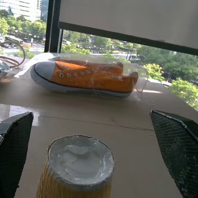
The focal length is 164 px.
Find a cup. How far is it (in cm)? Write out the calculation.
Location: (79, 165)
Endpoints: (44, 166), (114, 166)
Apparent size = 114 - 44 = 70 px
Real size ~ 4.9 cm
Distance = focal length * real size / apparent size = 164 * 4.9 / 70 = 11.5 cm
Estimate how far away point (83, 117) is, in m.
0.31
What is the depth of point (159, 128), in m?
0.09
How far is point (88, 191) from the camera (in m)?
0.10
